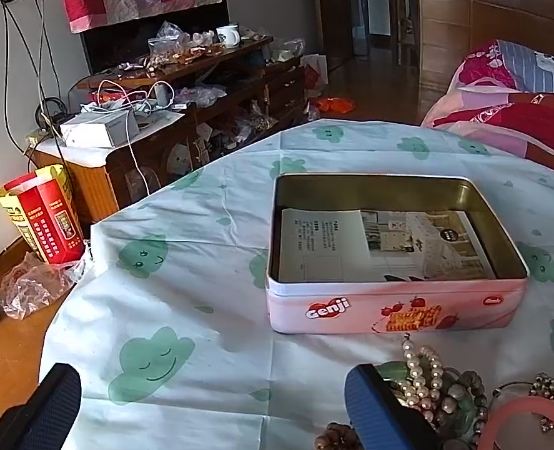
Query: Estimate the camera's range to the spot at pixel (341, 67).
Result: 3.50m
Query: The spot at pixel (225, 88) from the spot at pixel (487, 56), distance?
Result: 1.15m
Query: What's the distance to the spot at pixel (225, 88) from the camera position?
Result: 1.63m
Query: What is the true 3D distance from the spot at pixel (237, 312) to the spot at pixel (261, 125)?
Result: 1.66m
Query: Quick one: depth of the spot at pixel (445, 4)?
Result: 2.45m
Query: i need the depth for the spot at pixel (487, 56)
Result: 1.29m
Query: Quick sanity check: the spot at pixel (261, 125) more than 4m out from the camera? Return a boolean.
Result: False
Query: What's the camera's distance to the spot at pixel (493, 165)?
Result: 0.46m
